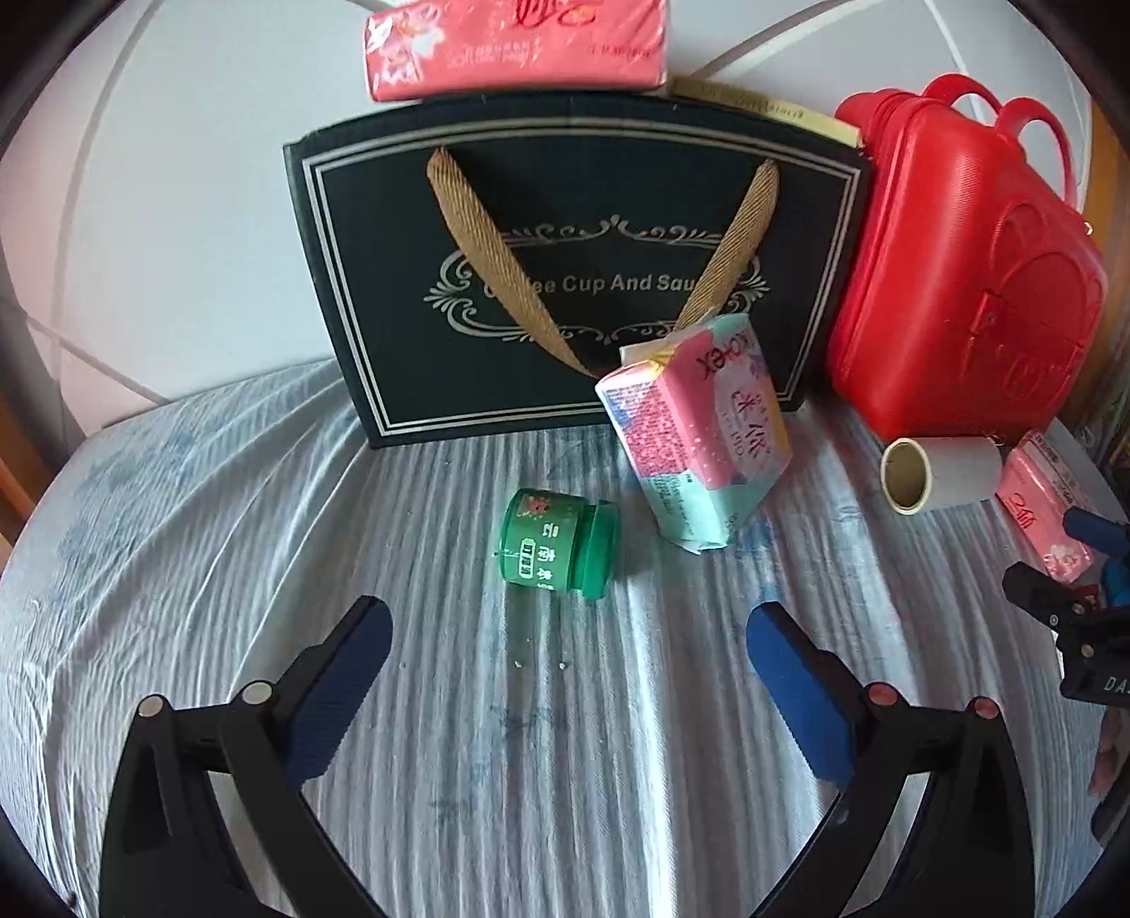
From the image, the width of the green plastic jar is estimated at 0.045 m.
